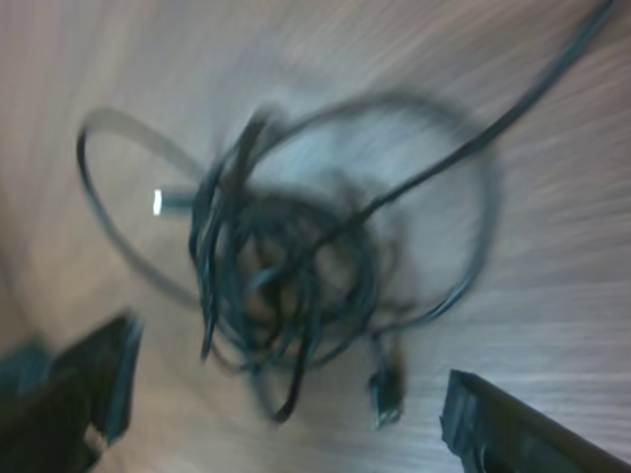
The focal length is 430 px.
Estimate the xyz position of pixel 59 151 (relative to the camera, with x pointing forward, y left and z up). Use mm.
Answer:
(409, 261, 87)

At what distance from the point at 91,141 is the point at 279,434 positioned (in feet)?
0.932

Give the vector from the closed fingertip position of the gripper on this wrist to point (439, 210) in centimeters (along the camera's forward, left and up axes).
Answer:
(7.2, -5.6, 4.4)

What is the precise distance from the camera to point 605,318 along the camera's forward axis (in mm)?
142

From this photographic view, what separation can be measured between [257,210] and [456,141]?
0.375 ft

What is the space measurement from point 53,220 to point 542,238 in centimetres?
53.2

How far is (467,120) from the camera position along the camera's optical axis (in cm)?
15.0

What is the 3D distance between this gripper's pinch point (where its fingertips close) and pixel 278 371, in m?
0.184

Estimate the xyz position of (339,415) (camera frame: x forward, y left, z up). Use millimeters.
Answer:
(243, -13, -101)

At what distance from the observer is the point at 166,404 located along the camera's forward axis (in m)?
0.423

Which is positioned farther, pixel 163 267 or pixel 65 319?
pixel 65 319

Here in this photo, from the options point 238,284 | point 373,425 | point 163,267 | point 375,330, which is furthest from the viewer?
point 163,267

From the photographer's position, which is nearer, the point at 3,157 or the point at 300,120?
the point at 300,120

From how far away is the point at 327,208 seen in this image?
7.93 inches

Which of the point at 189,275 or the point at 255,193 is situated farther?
the point at 189,275

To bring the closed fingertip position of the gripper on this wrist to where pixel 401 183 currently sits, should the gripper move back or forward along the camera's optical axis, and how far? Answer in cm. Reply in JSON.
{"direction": "forward", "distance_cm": 7.9}

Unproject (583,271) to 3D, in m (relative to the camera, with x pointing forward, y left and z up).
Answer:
(0.142, -0.083, -0.011)

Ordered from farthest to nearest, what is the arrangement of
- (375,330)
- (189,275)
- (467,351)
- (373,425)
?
(189,275) → (373,425) → (375,330) → (467,351)

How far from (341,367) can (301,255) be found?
0.064 m

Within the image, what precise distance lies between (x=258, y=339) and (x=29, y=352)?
130mm

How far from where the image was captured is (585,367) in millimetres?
150

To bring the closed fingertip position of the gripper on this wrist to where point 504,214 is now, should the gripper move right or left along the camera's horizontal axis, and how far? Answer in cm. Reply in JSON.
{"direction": "right", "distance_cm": 7.4}

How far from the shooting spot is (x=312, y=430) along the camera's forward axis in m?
0.265

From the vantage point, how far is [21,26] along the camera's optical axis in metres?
0.381

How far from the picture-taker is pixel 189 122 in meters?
0.251

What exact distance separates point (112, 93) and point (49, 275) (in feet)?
1.330

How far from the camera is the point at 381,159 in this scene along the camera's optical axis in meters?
0.175
